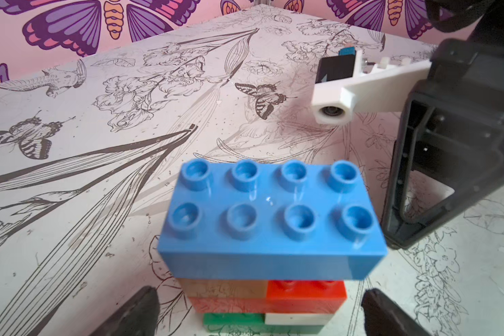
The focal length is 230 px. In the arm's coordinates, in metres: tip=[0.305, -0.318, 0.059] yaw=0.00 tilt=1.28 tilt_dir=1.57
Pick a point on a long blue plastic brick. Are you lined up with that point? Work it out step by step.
Long blue plastic brick: at (260, 222)
Where the gripper would land if lowered straight down: (262, 301)
Error right in the image ≈ -0.002 m
Error up in the image ≈ 0.005 m
Image right, in the arm's axes = (cos(yaw), sin(yaw)) = (cos(0.00), sin(0.00)) = (1.000, 0.000)
Image up, in the arm's axes = (-sin(yaw), cos(yaw)) = (0.000, 1.000)
Move = error right × image right + error up × image up = -0.002 × (1.000, 0.000) + 0.005 × (0.000, 1.000) = (-0.002, 0.005) m
Target = tip + move = (0.305, -0.318) + (-0.002, 0.005) = (0.303, -0.313) m
Distance to move = √((-0.002)² + 0.005²) = 0.005 m
Lined up (within 0.02 m)? 0.005 < 0.02, so yes
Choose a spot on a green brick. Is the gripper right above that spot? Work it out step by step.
Green brick: at (221, 321)
Where the gripper would land if lowered straight down: (262, 301)
Error right in the image ≈ -0.021 m
Error up in the image ≈ 0.002 m
Image right, in the arm's axes = (cos(yaw), sin(yaw)) = (cos(0.00), sin(0.00)) = (1.000, 0.000)
Image up, in the arm's axes = (-sin(yaw), cos(yaw)) = (0.000, 1.000)
Move = error right × image right + error up × image up = -0.021 × (1.000, 0.000) + 0.002 × (0.000, 1.000) = (-0.021, 0.002) m
Target = tip + move = (0.305, -0.318) + (-0.021, 0.002) = (0.284, -0.316) m
Distance to move = √((-0.021)² + 0.002²) = 0.021 m
Lined up (within 0.02 m)? 0.021 ≥ 0.02, so no
